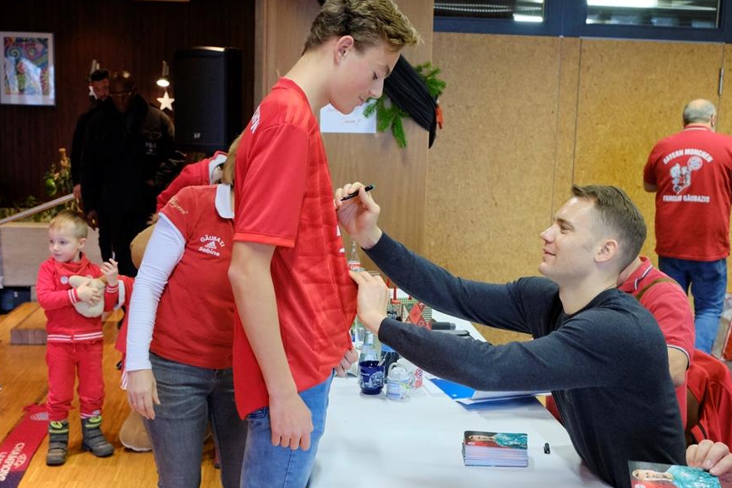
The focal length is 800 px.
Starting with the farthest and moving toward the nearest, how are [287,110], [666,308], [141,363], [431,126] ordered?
1. [431,126]
2. [666,308]
3. [141,363]
4. [287,110]

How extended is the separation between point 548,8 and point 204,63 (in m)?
2.88

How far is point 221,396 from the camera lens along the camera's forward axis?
6.65ft

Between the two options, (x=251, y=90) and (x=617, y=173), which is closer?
(x=617, y=173)

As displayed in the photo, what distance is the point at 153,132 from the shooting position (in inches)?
210

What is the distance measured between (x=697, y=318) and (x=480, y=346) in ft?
11.4

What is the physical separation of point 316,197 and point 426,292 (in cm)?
66

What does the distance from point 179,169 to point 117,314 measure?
250 centimetres

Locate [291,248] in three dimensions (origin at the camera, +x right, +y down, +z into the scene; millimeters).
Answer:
(-133, 8, 1439)

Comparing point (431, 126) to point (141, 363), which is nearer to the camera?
point (141, 363)

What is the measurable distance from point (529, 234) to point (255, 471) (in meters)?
4.86

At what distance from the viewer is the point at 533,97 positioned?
596cm

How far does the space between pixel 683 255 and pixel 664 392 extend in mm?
3363

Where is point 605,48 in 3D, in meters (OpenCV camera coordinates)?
(1.76, -1.44, 5.96)

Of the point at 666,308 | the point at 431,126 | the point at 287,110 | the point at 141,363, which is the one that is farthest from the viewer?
the point at 431,126

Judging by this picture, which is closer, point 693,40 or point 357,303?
point 357,303

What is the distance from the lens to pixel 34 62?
888 centimetres

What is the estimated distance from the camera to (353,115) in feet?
13.3

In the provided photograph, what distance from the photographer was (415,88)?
3.98 m

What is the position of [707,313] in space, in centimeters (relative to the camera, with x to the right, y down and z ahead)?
(196, 40, 462)

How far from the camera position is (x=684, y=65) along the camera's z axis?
6.02 m

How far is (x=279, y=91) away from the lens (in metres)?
1.45

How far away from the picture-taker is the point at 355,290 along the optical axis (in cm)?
165
